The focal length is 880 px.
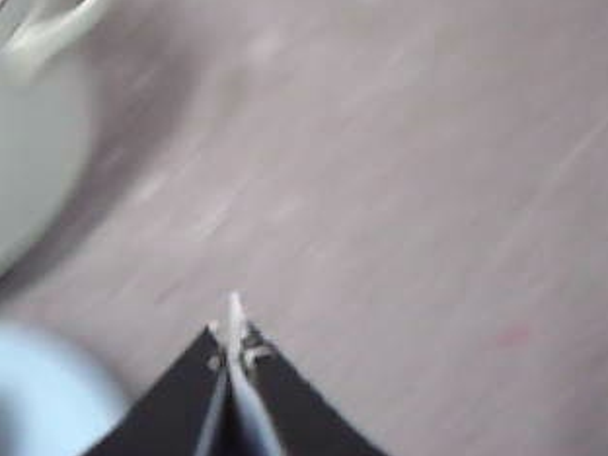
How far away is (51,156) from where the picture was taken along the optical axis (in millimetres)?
410

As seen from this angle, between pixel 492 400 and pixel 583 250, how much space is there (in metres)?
0.090

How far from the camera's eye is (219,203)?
1.497 ft

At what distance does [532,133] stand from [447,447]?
0.182 meters

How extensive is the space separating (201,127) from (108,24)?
0.132 meters

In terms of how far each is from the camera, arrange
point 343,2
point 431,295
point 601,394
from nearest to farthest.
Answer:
point 601,394
point 431,295
point 343,2

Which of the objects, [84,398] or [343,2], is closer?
[84,398]

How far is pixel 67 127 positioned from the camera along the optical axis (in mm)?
419

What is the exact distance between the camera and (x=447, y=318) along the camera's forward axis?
0.397m

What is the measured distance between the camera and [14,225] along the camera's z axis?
1.312ft

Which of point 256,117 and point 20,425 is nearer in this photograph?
point 20,425

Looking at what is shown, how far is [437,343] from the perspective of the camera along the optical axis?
389 millimetres

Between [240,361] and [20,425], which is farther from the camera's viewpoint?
[20,425]

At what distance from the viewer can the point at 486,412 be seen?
36.6 cm

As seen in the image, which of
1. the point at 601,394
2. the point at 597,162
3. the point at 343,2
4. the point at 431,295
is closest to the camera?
the point at 601,394

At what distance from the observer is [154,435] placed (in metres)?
0.094

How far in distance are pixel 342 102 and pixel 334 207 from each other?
79 mm

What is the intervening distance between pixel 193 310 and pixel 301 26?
220 millimetres

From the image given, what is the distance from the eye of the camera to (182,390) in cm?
10.5

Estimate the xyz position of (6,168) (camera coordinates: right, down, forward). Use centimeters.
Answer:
(-13.3, -2.6, 38.4)

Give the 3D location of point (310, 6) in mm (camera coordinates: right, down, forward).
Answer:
(5, -142, 559)

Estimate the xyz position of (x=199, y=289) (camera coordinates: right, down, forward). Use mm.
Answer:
(-50, 30, 421)

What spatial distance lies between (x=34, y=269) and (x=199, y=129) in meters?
0.123
